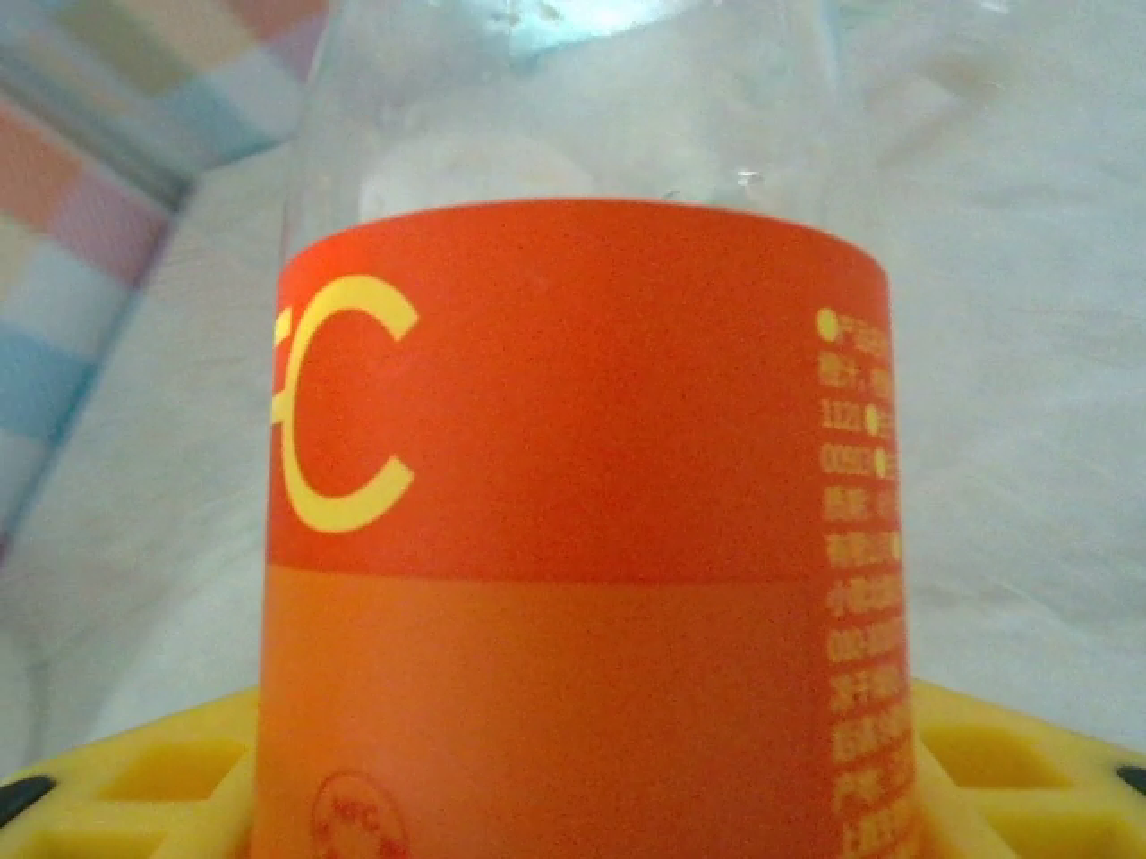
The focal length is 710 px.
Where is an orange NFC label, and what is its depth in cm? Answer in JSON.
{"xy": [598, 392], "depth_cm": 4.3}
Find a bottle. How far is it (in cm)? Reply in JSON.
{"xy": [586, 577], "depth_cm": 4.2}
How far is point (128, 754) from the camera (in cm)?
6.7
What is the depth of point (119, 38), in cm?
56.8
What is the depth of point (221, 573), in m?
0.41
